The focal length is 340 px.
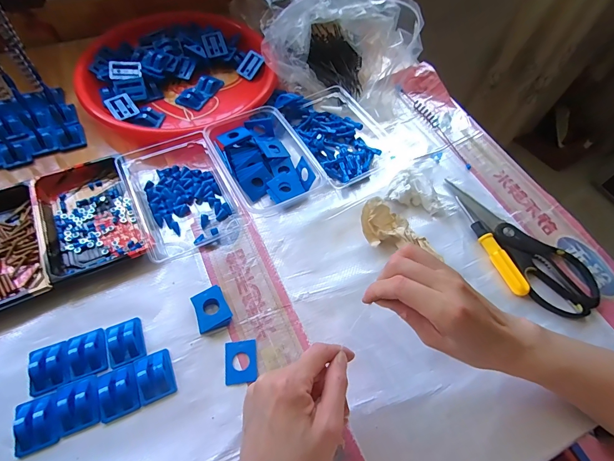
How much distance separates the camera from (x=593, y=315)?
397mm

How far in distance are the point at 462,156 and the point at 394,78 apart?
17.8 cm

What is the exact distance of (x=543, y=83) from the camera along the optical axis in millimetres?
1345

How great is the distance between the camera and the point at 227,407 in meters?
0.33

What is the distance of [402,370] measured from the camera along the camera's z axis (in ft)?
1.16

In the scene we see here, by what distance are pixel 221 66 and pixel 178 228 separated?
1.064 ft

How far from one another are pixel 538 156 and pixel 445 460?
5.667ft

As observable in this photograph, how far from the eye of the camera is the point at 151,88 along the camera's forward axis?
0.53 metres

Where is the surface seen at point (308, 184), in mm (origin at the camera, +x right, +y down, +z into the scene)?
(3, -63, 464)

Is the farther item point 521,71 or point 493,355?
point 521,71

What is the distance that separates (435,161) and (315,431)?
0.41 m

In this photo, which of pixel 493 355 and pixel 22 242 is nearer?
pixel 493 355

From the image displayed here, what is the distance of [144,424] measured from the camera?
31.6 centimetres

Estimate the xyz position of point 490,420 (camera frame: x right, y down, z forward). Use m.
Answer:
(0.178, 0.184, 0.328)

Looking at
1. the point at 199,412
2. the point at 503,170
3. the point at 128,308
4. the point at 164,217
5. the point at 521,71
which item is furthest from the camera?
the point at 521,71

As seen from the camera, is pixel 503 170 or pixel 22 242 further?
pixel 503 170

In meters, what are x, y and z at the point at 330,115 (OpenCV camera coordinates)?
(0.037, -0.180, 0.529)

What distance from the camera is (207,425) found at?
0.32 meters

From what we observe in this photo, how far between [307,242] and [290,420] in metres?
0.22

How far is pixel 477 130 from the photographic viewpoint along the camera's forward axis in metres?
0.55

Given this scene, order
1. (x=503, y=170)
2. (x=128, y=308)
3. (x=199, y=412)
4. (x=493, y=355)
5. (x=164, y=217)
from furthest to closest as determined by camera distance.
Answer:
(x=503, y=170) > (x=164, y=217) > (x=128, y=308) > (x=199, y=412) > (x=493, y=355)

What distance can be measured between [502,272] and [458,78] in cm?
114.6

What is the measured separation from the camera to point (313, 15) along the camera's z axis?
522 millimetres
